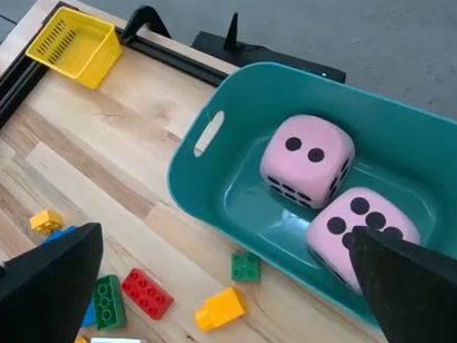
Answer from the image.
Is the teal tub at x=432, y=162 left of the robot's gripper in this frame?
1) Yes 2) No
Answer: 2) No
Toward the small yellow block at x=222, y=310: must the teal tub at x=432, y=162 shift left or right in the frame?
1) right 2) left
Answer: 2) left
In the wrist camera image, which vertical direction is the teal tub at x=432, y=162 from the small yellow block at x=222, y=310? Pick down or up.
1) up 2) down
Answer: 1) up
